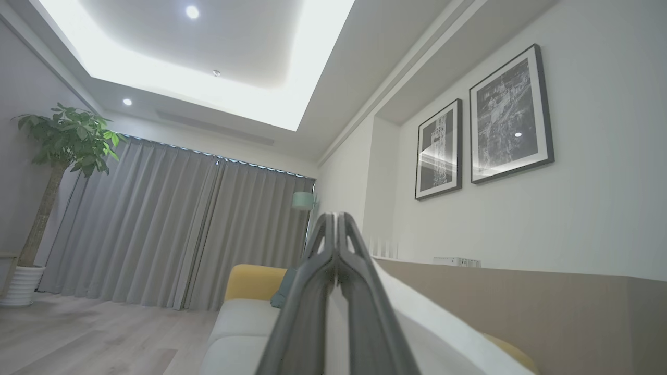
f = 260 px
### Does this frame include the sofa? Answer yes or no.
yes

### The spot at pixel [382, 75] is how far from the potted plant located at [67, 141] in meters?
3.02m

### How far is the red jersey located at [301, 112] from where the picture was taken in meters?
not visible

